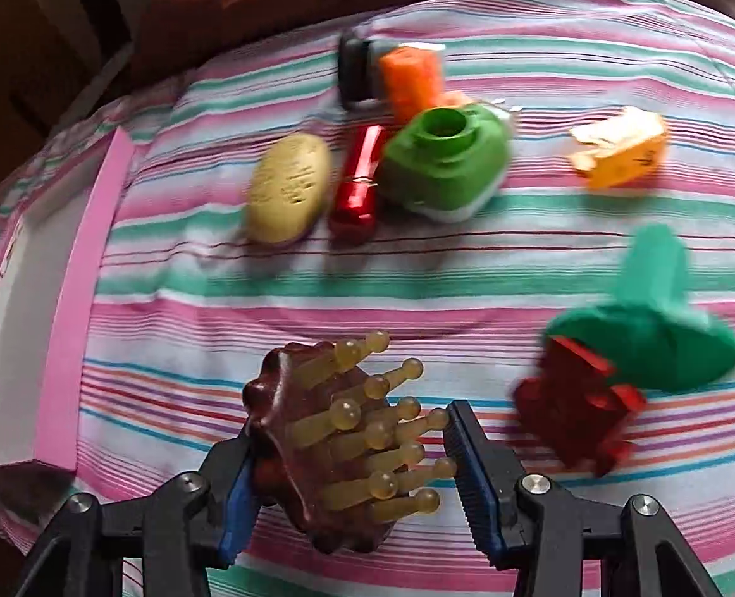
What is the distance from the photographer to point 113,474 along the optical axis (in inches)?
5.98

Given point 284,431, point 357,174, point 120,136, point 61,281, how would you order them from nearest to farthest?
point 284,431 → point 357,174 → point 61,281 → point 120,136

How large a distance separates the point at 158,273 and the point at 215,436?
11.1 cm

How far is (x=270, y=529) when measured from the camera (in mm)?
129

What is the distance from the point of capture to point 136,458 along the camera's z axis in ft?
0.504

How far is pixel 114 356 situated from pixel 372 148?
18.6cm

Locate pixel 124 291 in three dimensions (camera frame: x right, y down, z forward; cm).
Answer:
(-15.5, -0.5, 21.4)

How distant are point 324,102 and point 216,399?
0.209 metres

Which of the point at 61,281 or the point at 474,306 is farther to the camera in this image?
the point at 61,281

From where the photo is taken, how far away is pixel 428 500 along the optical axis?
0.084 m

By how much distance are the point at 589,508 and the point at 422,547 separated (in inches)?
2.73

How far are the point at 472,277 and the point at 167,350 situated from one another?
0.504 feet

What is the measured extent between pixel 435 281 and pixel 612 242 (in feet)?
0.291

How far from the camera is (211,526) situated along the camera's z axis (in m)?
0.063

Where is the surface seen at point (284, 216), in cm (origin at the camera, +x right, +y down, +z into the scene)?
(-4.0, -3.9, 18.1)

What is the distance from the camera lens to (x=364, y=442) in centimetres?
8.8

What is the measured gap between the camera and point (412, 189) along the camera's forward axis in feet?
0.547

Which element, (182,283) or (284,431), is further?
(182,283)

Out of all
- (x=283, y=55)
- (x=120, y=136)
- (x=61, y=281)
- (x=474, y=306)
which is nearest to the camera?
(x=474, y=306)

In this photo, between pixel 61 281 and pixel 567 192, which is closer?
pixel 567 192

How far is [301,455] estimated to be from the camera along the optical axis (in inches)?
3.33

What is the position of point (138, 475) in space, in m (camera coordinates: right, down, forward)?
(-0.110, 0.085, 0.149)

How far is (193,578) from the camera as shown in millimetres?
47
